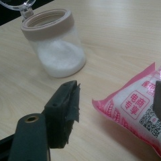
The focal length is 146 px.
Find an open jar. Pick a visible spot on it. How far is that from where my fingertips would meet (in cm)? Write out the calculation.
Where the fingertips would meet: pixel (113, 91), depth ≈ 11.2 cm
Open jar: pixel (54, 43), depth ≈ 20.8 cm
Forward = object depth - fingertip depth = 20.8 - 11.2 = 9.6 cm
Right of the fingertips ≈ -7.7 cm
Down from the fingertips ≈ -6.2 cm
Distance = √(forward² + right² + down²) = √(9.6² + (-7.7)² + (-6.2)²) = 13.8 cm
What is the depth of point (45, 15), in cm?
24.0
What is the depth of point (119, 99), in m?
0.15
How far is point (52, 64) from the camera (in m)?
0.23
